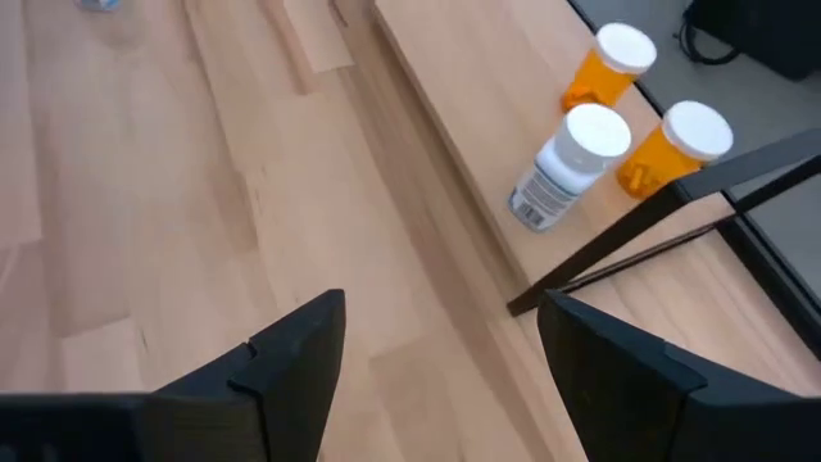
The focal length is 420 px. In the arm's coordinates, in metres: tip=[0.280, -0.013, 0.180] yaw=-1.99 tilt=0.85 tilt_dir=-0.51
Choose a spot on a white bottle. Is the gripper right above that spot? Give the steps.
White bottle: pixel (588, 143)
Going straight down, the gripper lands at: (391, 394)
Error right in the picture ≈ 0.099 m
Error up in the picture ≈ 0.120 m
Picture right, in the arm's axes = (cos(yaw), sin(yaw)) = (cos(-1.99), sin(-1.99)) = (-0.407, -0.913)
Picture up, in the arm's axes = (-sin(yaw), cos(yaw)) = (0.913, -0.407)
Move = error right × picture right + error up × picture up = 0.099 × (-0.407, -0.913) + 0.120 × (0.913, -0.407) = (0.069, -0.139) m
Goal = tip + move = (0.280, -0.013) + (0.069, -0.139) = (0.349, -0.152) m
Length of the move = √(0.069² + (-0.139)²) = 0.155 m
Lined up (within 0.02 m)? 0.155 ≥ 0.02, so no
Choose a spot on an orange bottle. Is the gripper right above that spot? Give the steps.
Orange bottle: pixel (690, 140)
Going straight down, the gripper lands at: (391, 394)
Error right in the picture ≈ 0.185 m
Error up in the picture ≈ 0.146 m
Picture right, in the arm's axes = (cos(yaw), sin(yaw)) = (cos(-1.99), sin(-1.99)) = (-0.407, -0.913)
Picture up, in the arm's axes = (-sin(yaw), cos(yaw)) = (0.913, -0.407)
Move = error right × picture right + error up × picture up = 0.185 × (-0.407, -0.913) + 0.146 × (0.913, -0.407) = (0.058, -0.228) m
Goal = tip + move = (0.280, -0.013) + (0.058, -0.228) = (0.338, -0.241) m
Length of the move = √(0.058² + (-0.228)²) = 0.235 m
Lined up (within 0.02 m)? 0.235 ≥ 0.02, so no
